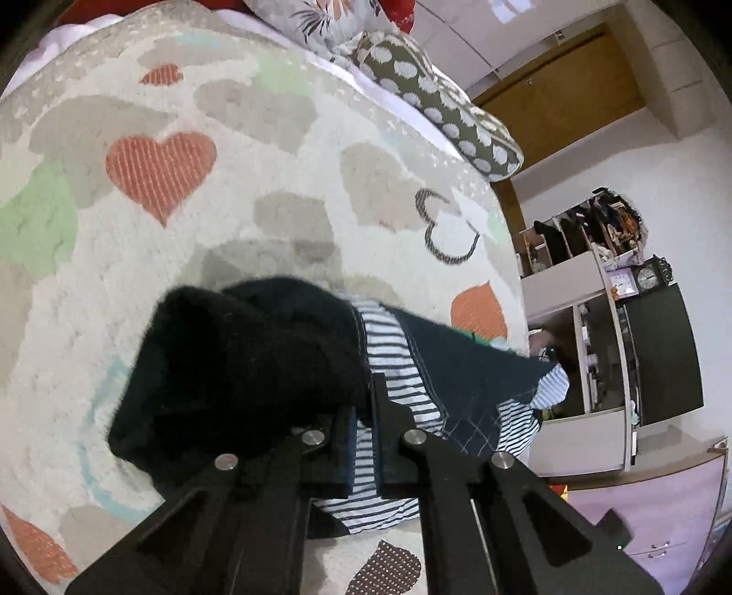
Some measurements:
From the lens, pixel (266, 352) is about 11 centimetres away.
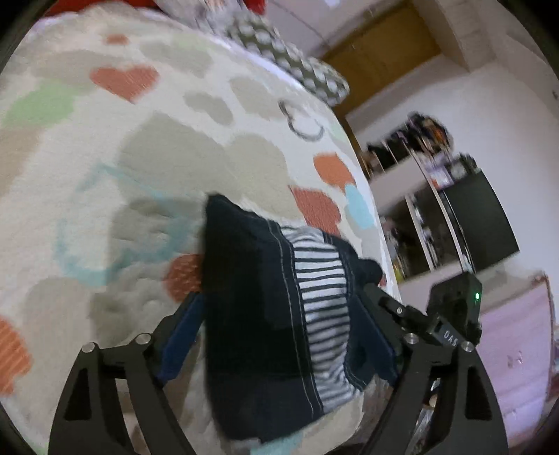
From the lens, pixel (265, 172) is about 23 centimetres away.
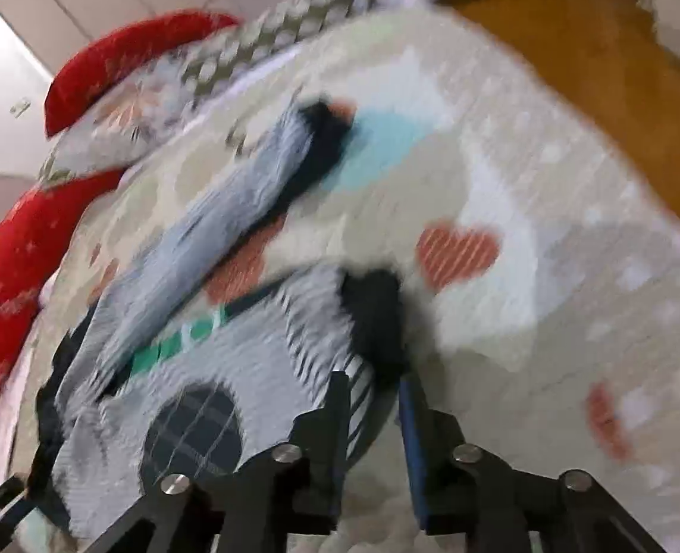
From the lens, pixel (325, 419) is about 9 centimetres away.
